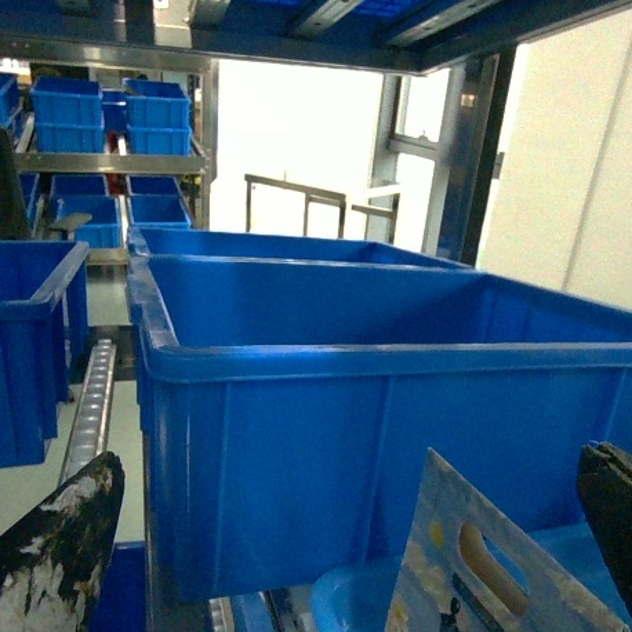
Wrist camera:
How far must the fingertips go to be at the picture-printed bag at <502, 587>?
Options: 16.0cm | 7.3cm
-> 16.0cm
